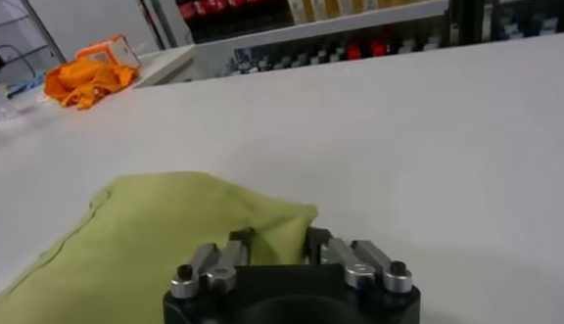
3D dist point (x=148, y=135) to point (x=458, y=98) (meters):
0.420
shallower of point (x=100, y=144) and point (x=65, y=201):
point (x=65, y=201)
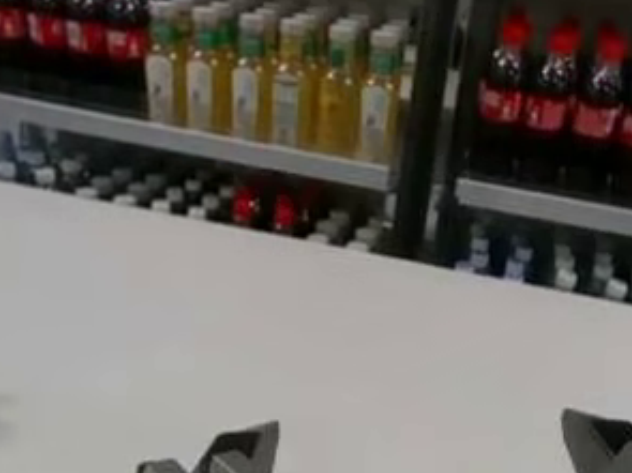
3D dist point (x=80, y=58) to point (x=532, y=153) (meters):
0.752
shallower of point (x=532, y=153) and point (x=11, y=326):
point (x=11, y=326)
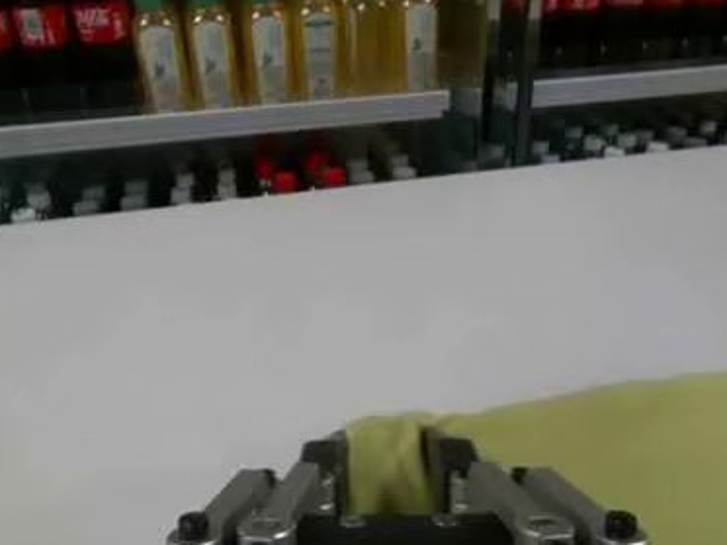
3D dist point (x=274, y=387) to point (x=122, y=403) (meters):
0.062
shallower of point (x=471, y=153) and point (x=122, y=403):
point (x=122, y=403)
